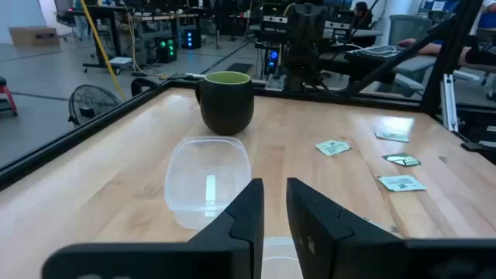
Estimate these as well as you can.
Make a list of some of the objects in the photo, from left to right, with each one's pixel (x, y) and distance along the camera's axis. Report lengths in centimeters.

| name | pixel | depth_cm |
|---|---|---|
| cardboard box | [29, 36] | 431.9 |
| black fan | [86, 102] | 163.8 |
| black desk | [97, 12] | 340.4 |
| black computer tower | [167, 47] | 408.9 |
| black computer tower | [192, 37] | 458.8 |
| clear plastic container | [204, 175] | 36.7 |
| black mug | [225, 99] | 43.7 |
| clear plastic container | [280, 257] | 25.2 |
| black desk | [339, 64] | 96.7 |
| office chair | [403, 27] | 168.0 |

